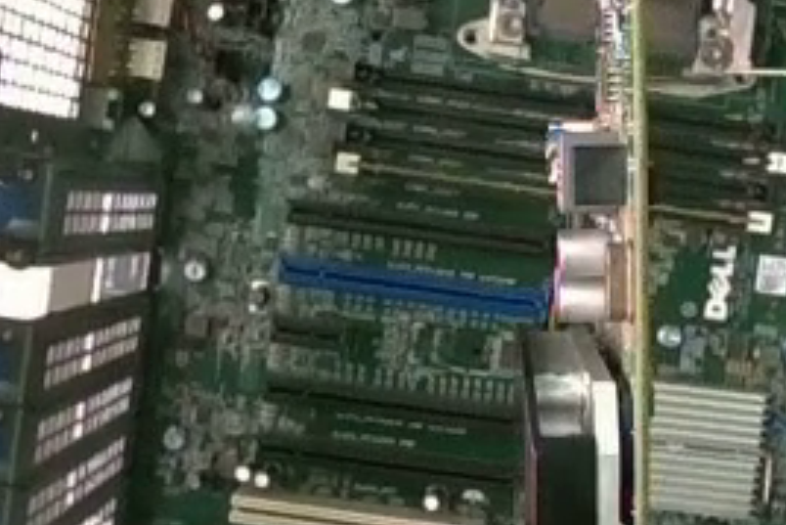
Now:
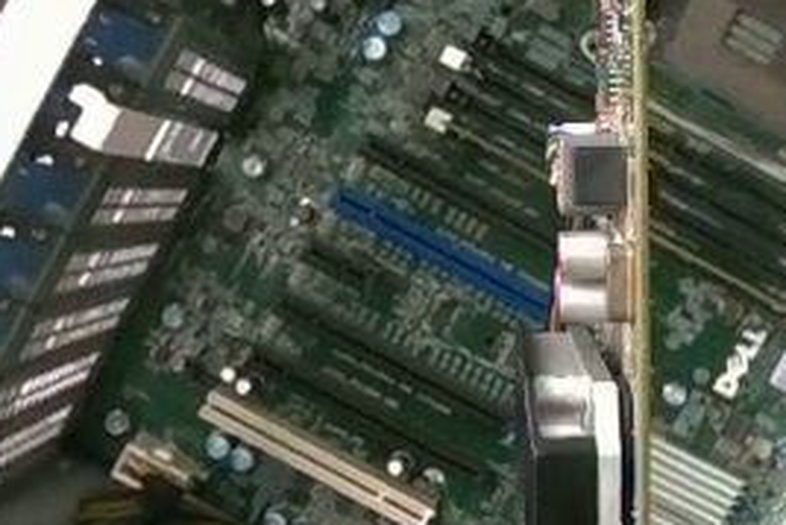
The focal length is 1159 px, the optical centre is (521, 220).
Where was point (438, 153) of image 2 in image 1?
[363, 194]
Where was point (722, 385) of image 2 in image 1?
[712, 311]
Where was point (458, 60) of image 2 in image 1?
[346, 99]
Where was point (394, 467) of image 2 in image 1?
[430, 503]
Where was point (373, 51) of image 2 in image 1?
[265, 120]
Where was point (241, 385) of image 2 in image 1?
[260, 479]
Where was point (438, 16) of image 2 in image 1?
[314, 64]
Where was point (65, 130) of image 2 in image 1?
out of view
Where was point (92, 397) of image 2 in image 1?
out of view
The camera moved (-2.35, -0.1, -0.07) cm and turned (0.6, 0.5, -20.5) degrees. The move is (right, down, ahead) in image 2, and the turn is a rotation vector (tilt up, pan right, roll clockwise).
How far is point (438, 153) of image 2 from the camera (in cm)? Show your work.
Match in image 1: (363, 194)
Lens distortion: small
With the camera's turn undone = (363, 194) rotated by (-0.6, -0.5, 20.5) degrees = (370, 150)
Shift in x = 370 - 438 = -68 px
Pixels from centre = 370 - 521 = -151 px
Depth = (focal length * move right - pixels from centre * move ahead) / shift = (1159 * (-2.35) - (-151) * (-0.07)) / (-68) = (-2723.65 - 10.57) / (-68) = -2734.22 / (-68) = 40.2 cm
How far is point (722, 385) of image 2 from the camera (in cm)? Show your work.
Match in image 1: (712, 311)
Lens distortion: small
With the camera's turn undone = (712, 311) rotated by (-0.6, -0.5, 20.5) degrees = (656, 382)
Shift in x = 656 - 722 = -66 px
Pixels from centre = 656 - 521 = 135 px
Depth = (focal length * move right - pixels from centre * move ahead) / shift = (1159 * (-2.35) - 135 * (-0.07)) / (-66) = (-2723.65 - (-9.45)) / (-66) = -2714.2 / (-66) = 41.1 cm
